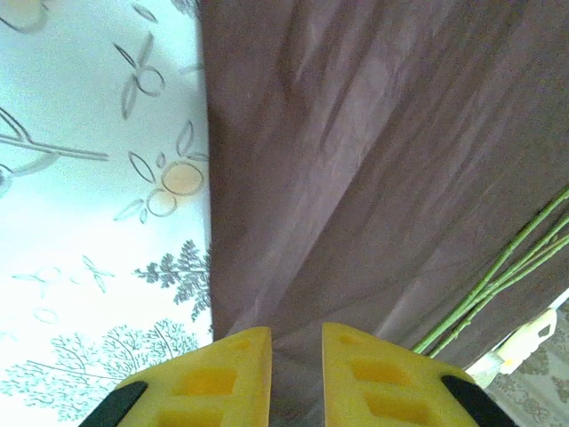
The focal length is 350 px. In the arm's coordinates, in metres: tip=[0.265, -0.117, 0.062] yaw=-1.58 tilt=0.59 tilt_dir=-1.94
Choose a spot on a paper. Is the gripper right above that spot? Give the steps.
Paper: pixel (356, 134)
Spot straight below the gripper: (219, 238)
Gap right in the picture ~ 0.061 m
Gap up in the picture ~ 0.027 m
Picture right, in the arm's axes = (cos(yaw), sin(yaw)) = (cos(-1.58), sin(-1.58)) = (-0.009, -1.000)
Picture up, in the arm's axes = (-sin(yaw), cos(yaw)) = (1.000, -0.009)
Move = gap right * picture right + gap up * picture up = 0.061 * (-0.009, -1.000) + 0.027 * (1.000, -0.009) = (0.026, -0.061) m
Goal = tip + move = (0.265, -0.117) + (0.026, -0.061) = (0.291, -0.178) m
Length of the move = sqrt(0.026**2 + (-0.061)**2) = 0.066 m
Lined up (within 0.02 m)? 0.066 >= 0.02, so no
